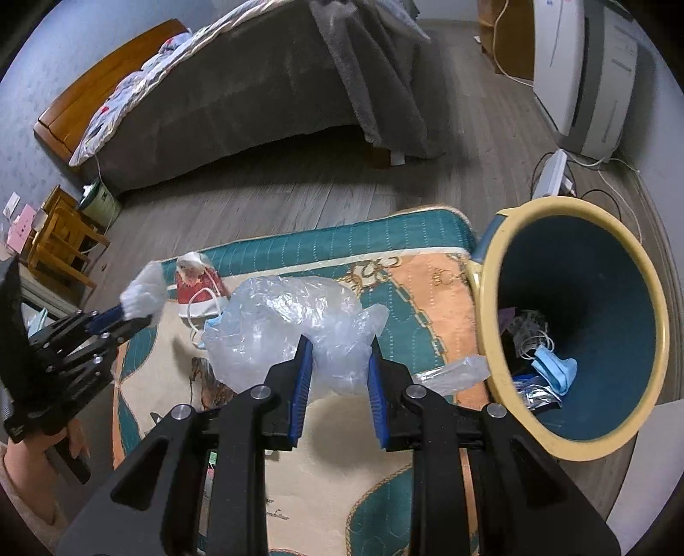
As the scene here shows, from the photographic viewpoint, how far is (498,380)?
0.152 m

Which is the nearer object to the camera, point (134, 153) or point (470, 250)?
point (470, 250)

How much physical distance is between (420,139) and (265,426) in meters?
0.666

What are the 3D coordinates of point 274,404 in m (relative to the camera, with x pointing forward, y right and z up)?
(0.073, -0.020, -0.038)

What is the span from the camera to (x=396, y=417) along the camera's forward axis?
0.227 feet

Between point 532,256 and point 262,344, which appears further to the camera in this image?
point 532,256

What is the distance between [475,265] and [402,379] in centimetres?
15.5

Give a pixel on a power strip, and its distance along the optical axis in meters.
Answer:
(551,170), 0.442 meters

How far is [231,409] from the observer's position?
0.222ft

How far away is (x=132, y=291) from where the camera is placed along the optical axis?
16.8 centimetres

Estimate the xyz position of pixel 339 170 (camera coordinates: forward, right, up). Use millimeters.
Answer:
(688, 2, 306)

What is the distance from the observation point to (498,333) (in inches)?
6.57

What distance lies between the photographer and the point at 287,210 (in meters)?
0.670

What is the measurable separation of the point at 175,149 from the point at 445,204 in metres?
0.916

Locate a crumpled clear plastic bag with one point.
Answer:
(290, 316)

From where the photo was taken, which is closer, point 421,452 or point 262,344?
point 421,452

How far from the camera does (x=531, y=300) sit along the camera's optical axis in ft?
1.070

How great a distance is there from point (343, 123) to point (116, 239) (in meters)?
1.283

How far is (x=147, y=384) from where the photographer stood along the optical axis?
277 mm
